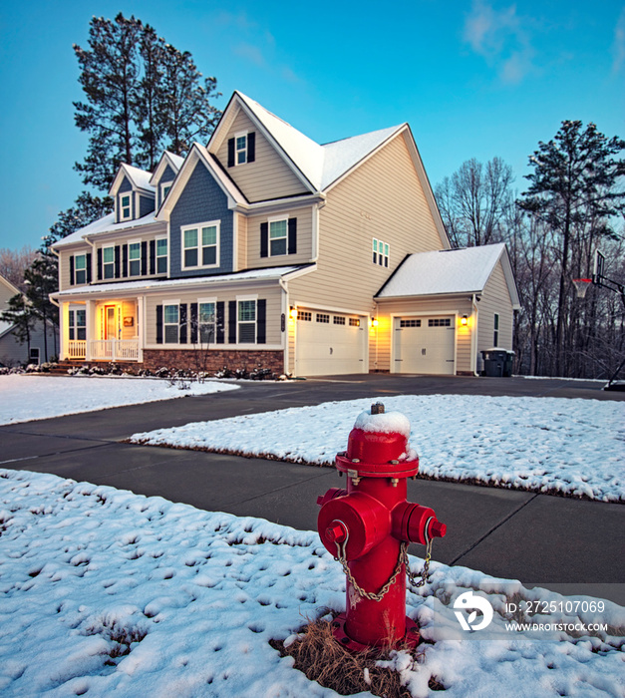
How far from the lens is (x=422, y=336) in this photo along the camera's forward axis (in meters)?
19.6

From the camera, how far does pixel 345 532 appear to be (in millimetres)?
1797

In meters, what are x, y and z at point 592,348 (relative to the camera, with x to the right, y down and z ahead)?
(16.49, -0.03, 28.12)

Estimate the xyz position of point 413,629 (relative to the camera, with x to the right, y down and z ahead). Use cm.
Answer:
(43, 120, 204)

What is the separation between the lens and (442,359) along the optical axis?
1914 cm

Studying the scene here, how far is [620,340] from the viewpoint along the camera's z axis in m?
25.8

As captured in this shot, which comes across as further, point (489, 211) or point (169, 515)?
point (489, 211)

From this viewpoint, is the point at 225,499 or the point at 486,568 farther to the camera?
the point at 225,499

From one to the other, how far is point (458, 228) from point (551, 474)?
33.3m

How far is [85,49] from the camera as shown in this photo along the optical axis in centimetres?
3180

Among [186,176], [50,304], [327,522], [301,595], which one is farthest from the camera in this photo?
[50,304]

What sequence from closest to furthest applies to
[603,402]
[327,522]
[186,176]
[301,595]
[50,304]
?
1. [327,522]
2. [301,595]
3. [603,402]
4. [186,176]
5. [50,304]

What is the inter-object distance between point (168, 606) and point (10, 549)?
1.44m

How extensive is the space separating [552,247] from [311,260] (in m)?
21.5

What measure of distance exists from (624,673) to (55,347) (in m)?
39.5

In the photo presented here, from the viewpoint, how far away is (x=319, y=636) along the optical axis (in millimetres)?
1955

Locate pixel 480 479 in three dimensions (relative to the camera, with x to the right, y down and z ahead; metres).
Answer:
(1.54, 1.19, 4.37)

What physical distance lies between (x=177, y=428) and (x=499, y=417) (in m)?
4.81

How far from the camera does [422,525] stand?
1.83 metres

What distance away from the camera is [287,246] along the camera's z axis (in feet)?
58.5

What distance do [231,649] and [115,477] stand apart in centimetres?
324

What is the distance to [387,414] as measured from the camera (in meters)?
1.96

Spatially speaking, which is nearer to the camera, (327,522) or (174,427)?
(327,522)
